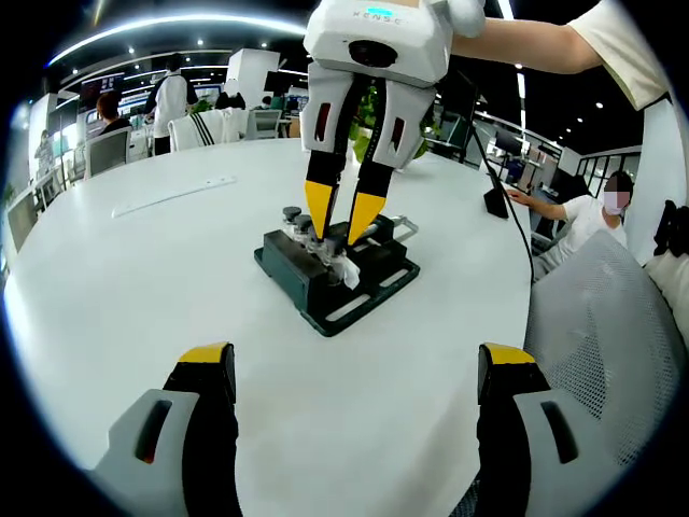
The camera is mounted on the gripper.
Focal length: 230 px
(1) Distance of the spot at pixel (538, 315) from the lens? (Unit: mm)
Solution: 226
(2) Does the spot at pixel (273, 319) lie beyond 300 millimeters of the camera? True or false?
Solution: false
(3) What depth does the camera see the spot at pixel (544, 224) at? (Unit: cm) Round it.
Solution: 166
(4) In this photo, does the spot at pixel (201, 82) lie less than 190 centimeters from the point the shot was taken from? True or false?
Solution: false
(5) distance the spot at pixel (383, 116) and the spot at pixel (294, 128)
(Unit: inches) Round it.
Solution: 161
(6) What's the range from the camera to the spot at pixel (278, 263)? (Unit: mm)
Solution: 195
